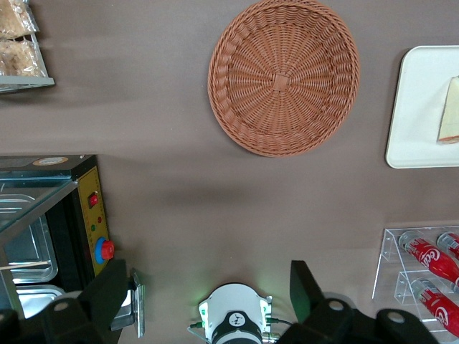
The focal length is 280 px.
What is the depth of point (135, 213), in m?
0.66
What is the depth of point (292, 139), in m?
0.60
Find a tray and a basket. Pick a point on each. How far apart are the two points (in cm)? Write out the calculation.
Tray: at (427, 69), depth ≈ 59.2 cm
Basket: at (284, 69), depth ≈ 56.5 cm
Gap across the image ≈ 31.3 cm
Depth gap = 59.2 − 56.5 = 2.7 cm
Total distance = √(gap across the image² + depth gap²) = √(31.3² + 2.7²) = 31.4 cm
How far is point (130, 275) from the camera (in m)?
0.71
